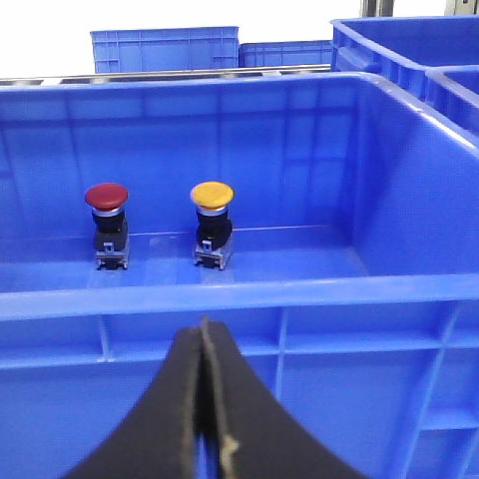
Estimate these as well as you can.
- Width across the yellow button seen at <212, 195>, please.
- Close to 0.036 m.
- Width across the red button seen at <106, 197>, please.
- Close to 0.036 m.
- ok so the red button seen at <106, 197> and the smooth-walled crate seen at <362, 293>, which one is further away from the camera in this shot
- My answer is the red button.
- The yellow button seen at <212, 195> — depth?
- Depth: 0.421 m.
